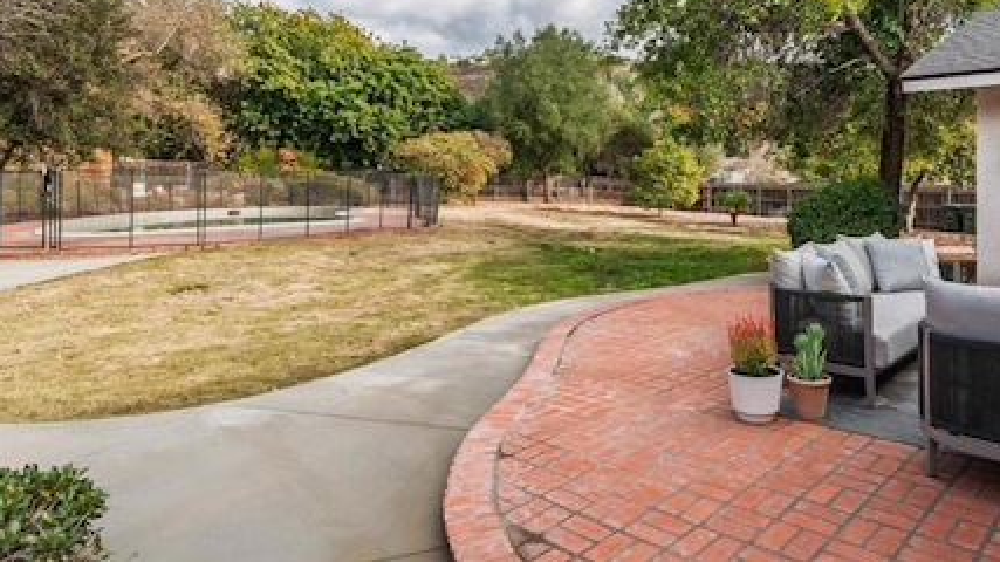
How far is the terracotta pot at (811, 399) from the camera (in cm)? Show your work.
Edge pixels: (808, 379), (808, 421)
Physical size ≈ 24.4 cm
Size in pixels = 421 − 379 = 42 px
Focal length ≈ 680 px
Distance = focal length × physical size / size in pixels = 680 × 24.4 / 42 = 395.0 cm
